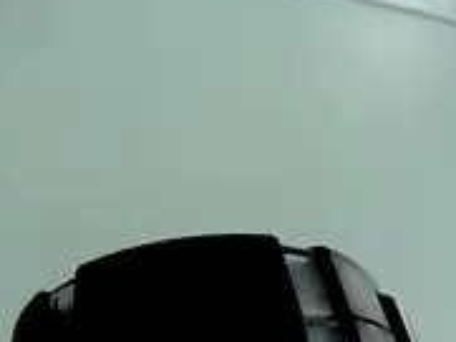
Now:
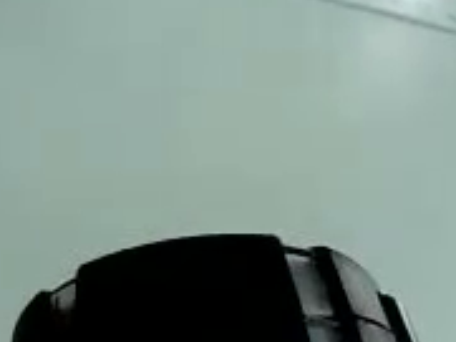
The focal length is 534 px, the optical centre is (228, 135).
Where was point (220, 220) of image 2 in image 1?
[221, 218]
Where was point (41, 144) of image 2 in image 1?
[42, 145]
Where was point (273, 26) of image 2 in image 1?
[276, 23]
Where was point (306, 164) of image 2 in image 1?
[308, 161]
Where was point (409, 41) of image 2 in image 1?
[414, 35]
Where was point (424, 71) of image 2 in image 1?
[429, 66]
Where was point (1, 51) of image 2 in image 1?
[2, 53]
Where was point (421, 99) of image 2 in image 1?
[426, 93]
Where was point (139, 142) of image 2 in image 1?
[140, 141]
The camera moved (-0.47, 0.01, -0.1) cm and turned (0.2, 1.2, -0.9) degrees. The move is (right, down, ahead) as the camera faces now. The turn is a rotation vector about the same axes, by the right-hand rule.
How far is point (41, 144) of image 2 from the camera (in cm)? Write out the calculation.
Match in image 1: (42, 145)
Lens distortion: too large to triangulate
Depth by eye ~ 22.7 cm
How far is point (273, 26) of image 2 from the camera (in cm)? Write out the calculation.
Match in image 1: (276, 23)
Lens distortion: small
Without the rotation = (276, 23) rotated by (-0.2, -1.2, 0.9) degrees = (266, 26)
Shift in x = 266 - 273 = -7 px, too small to triangulate
Depth by eye ~ 39.3 cm
